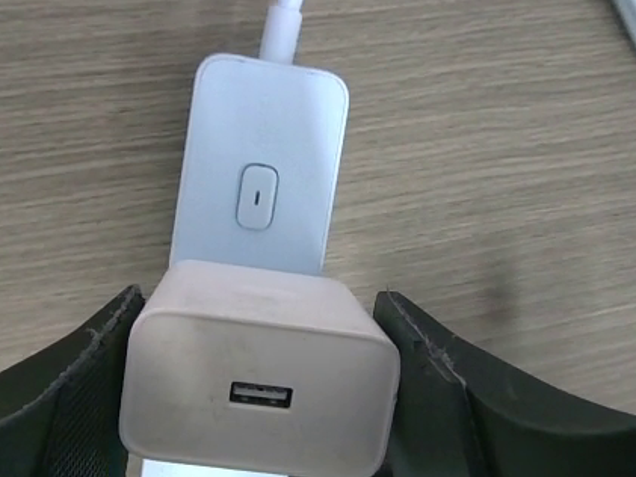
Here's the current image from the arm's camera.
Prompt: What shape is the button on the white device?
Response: It is a rectangle with rounded corners.

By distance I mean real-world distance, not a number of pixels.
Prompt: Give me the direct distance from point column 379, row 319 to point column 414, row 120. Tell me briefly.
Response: roughly 11 cm

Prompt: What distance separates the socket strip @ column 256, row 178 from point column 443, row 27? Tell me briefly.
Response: The distance is about 10 cm.

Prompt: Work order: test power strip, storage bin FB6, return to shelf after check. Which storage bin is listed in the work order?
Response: FB6

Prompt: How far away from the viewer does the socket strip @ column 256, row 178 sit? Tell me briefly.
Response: Approximately 17 cm.

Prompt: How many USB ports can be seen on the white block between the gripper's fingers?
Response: Just one.

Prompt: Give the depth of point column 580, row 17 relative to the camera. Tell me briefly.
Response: Estimated at 23 cm.

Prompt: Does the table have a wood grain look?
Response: Yes, it does.

